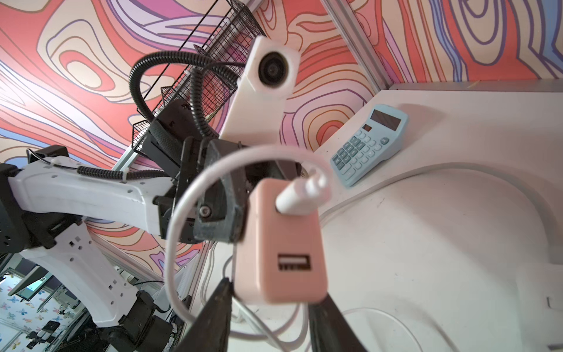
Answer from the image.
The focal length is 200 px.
Q: With the camera turned upside down around its lens axis, which side of the blue calculator at x=376, y=142 would the pink charger at x=278, y=262 be on, right or left?
A: Right
Q: If this camera image were flipped horizontally twice, which side of the blue calculator at x=376, y=142 would the pink charger at x=278, y=262 be on: left or right?
A: Left
Q: Suppose a leash fixed at the camera lets a toy go as far as the pink charger at x=278, y=262 at most. Could the toy get to the blue calculator at x=376, y=142?
A: No
Q: Which of the blue calculator at x=376, y=142 or the pink charger at x=278, y=262 would a wiper moving downward from the image's top border reach sooner?
A: The blue calculator
